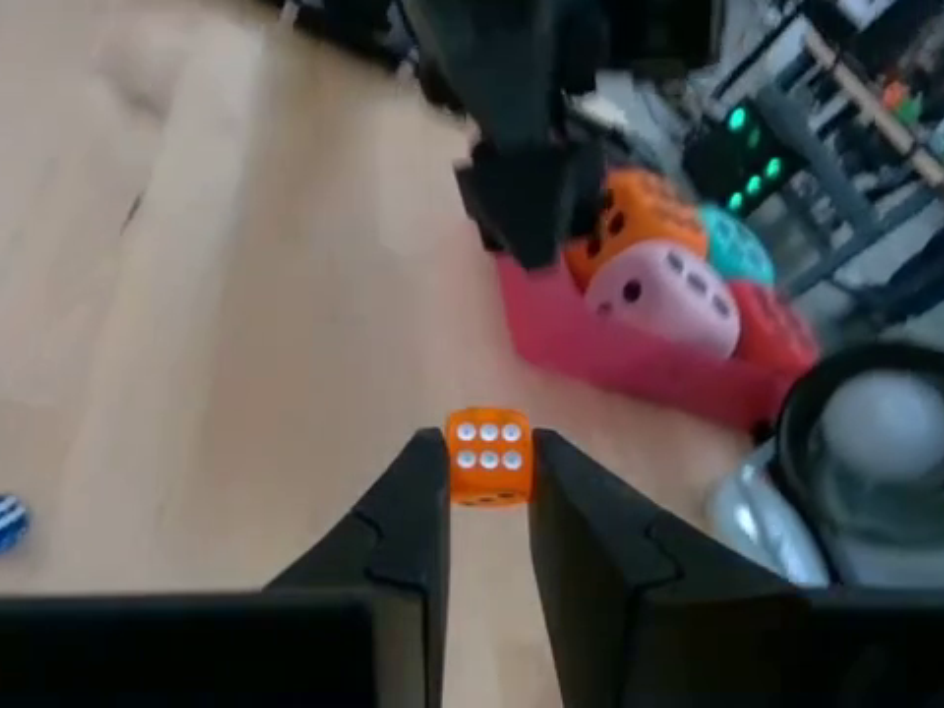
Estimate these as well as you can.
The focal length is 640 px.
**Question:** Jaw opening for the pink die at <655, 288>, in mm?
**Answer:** 97mm

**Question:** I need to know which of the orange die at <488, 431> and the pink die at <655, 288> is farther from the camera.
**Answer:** The farther one is the pink die.

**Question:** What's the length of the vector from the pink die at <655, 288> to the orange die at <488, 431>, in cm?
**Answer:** Approximately 34.9cm.

